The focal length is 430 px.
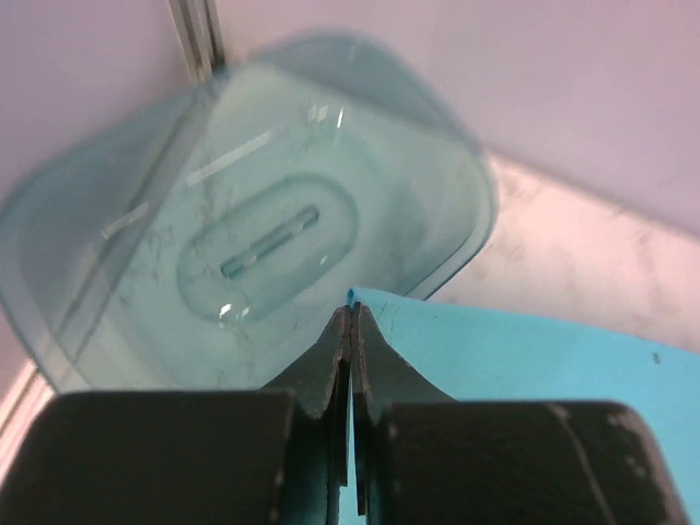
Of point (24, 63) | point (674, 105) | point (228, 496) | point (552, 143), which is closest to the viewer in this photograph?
point (228, 496)

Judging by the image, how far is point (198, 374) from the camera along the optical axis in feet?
1.18

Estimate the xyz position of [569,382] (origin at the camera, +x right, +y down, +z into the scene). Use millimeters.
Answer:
(123, 68, 245)

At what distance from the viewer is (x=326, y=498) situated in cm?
6.3

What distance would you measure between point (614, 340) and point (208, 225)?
0.33m

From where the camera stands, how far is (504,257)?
1.434 feet

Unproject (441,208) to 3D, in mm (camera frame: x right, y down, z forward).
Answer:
(87, -57, 441)

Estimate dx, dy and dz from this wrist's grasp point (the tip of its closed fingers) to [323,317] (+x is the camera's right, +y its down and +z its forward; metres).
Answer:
(-0.028, 0.030, 0.242)

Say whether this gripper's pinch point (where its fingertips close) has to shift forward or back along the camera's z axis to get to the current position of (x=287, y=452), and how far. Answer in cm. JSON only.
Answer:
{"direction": "back", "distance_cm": 11.6}

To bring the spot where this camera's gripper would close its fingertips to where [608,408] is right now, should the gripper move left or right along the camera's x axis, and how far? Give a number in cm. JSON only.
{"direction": "right", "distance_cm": 2.2}

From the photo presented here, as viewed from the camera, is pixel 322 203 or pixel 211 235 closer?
pixel 211 235

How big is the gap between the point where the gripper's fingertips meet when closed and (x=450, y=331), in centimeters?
9.6

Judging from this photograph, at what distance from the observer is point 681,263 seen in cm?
46.9

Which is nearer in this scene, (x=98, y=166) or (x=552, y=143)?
(x=98, y=166)

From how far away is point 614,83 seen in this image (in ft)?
1.13

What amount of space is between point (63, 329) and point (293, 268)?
198mm

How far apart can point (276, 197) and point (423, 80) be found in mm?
182

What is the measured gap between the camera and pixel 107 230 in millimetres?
377

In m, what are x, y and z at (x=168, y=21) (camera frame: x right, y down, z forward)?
(-0.175, -0.228, 0.397)

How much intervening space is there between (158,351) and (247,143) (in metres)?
0.21

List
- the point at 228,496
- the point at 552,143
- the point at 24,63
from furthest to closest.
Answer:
1. the point at 552,143
2. the point at 24,63
3. the point at 228,496

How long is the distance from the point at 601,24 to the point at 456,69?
0.12 metres

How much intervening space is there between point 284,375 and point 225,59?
0.46m

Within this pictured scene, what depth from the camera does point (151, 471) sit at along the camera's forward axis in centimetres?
3.0

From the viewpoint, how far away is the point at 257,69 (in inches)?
17.42

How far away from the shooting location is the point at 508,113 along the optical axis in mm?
412

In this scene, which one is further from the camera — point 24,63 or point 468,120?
point 468,120
